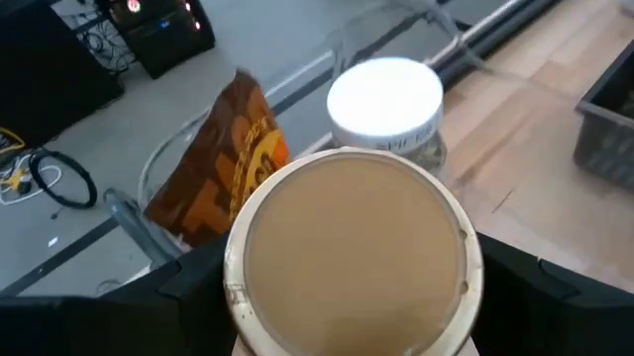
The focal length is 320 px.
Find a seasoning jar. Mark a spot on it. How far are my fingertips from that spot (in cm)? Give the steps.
Where the fingertips would meet: at (349, 236), depth: about 11.0 cm
Seasoning jar: at (386, 93), depth: about 12.4 cm
Forward = object depth - fingertip depth = 12.4 - 11.0 = 1.4 cm
Right of the fingertips: about 1.6 cm
Down from the fingertips: about -5.3 cm
Total distance = sqrt(forward^2 + right^2 + down^2) = sqrt(1.4^2 + 1.6^2 + (-5.3)^2) = 5.7 cm
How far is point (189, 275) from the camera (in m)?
0.068
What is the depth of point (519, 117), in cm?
24.3
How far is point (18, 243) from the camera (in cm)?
138.6
